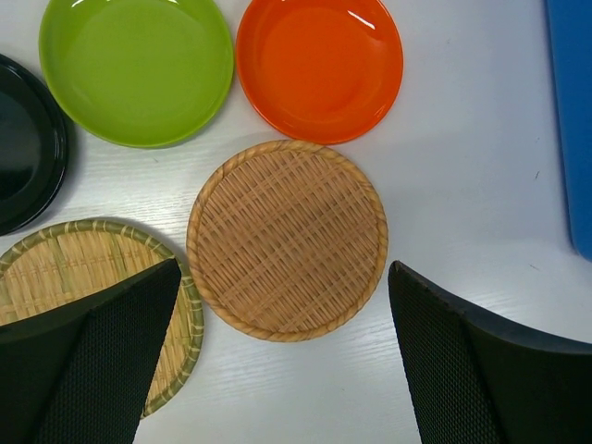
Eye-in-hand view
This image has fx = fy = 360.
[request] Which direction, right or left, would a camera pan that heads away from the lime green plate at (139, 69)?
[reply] right
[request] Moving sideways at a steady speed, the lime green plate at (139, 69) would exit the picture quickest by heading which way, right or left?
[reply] left
